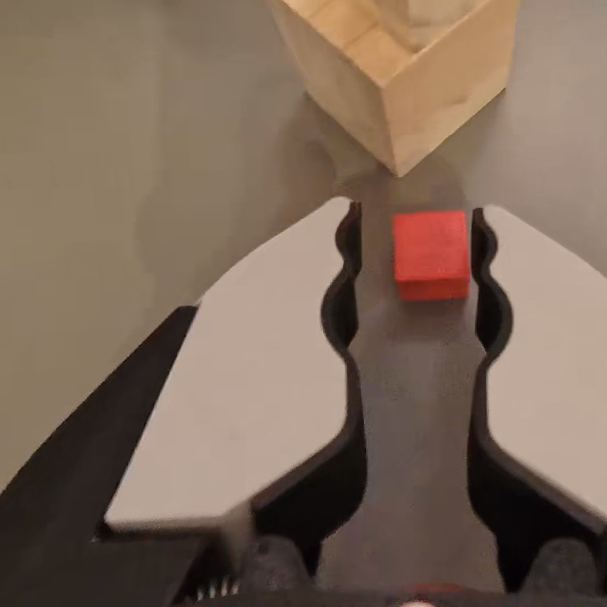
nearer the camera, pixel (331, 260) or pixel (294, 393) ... Pixel (294, 393).
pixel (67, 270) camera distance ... 199 millimetres.
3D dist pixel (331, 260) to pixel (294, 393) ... 32 millimetres.
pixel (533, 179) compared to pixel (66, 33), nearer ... Pixel (533, 179).
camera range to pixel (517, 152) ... 171 millimetres.
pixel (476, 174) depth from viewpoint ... 173 millimetres.
